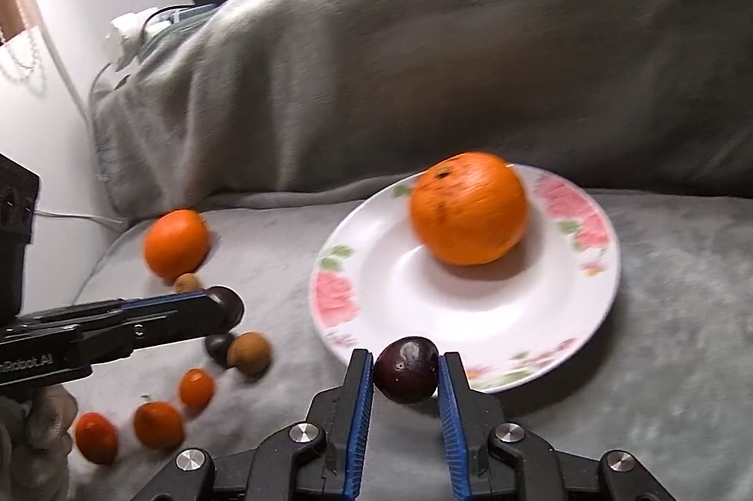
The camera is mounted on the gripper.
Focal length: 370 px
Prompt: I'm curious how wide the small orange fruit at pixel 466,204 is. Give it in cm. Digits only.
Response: 6.7

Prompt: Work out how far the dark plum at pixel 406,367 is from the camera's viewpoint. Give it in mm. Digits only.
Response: 114

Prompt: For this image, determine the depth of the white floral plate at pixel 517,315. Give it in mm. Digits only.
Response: 196

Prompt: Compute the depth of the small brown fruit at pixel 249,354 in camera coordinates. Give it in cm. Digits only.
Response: 21.2

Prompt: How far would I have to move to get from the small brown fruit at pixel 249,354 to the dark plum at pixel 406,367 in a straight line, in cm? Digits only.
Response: 13.8

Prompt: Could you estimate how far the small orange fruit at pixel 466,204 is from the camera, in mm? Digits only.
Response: 194

